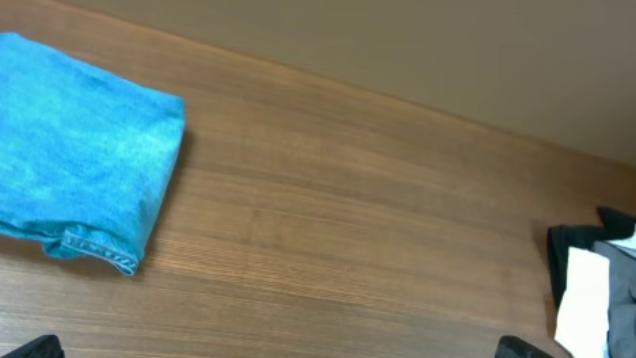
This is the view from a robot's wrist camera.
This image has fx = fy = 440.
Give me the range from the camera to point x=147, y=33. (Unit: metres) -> 0.638 metres.
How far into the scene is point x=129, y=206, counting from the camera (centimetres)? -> 42.5 centimetres.
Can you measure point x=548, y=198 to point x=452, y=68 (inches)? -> 10.8 inches.
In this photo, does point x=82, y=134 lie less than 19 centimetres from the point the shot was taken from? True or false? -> False.
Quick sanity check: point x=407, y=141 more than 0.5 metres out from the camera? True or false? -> True.
